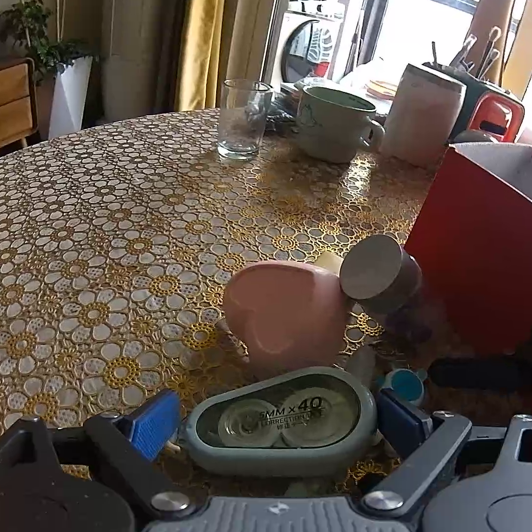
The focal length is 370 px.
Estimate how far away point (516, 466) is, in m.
0.062
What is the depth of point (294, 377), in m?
0.143
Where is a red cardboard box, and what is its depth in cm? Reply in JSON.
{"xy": [501, 255], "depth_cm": 19.2}
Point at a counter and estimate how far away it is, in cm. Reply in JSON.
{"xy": [61, 274], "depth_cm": 20.8}
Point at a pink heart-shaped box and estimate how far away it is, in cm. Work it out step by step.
Pixel: (281, 309)
Edge pixels: (223, 311), (347, 321)
Span in pixels = sqrt((347 - 223)**2 + (321 - 311)**2) = 124 px
Actual span ~ 6.2 cm
Distance from the camera = focal length * actual span / span in pixels = 370 * 6.2 / 124 = 18.5 cm
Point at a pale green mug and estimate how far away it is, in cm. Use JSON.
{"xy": [335, 124], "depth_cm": 34.5}
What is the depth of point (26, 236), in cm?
22.5
